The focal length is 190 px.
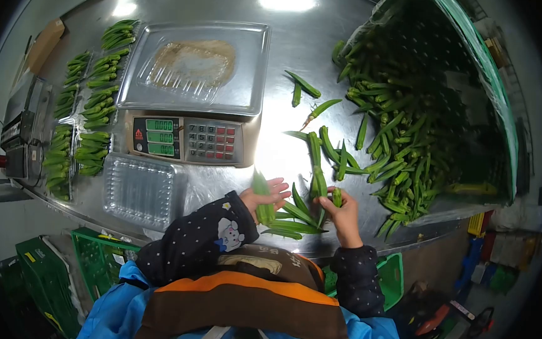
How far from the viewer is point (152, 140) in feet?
1.286

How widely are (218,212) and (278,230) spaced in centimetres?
20.8

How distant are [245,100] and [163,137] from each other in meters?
0.211

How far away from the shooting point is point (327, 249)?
48.6 centimetres

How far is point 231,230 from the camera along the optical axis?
30.4 centimetres

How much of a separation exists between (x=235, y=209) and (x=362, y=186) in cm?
38.1

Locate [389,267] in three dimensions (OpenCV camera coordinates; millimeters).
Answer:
(627, 518, 779)

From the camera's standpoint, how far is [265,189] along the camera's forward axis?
387 mm

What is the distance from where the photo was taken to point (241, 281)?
0.206 metres

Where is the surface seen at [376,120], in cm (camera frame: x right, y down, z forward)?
(32.7, -14.8, 52.0)

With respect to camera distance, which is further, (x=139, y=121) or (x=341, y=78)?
(x=341, y=78)

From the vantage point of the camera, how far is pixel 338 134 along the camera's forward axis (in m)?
0.510

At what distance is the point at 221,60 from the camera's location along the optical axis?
0.355m

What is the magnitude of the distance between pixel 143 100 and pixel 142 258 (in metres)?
0.319

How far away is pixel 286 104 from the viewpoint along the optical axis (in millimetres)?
489

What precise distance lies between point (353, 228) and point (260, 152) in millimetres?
292

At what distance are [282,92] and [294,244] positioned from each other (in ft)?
1.313

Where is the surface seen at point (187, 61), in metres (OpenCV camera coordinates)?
(-0.182, -0.235, 0.345)

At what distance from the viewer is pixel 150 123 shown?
1.219 feet
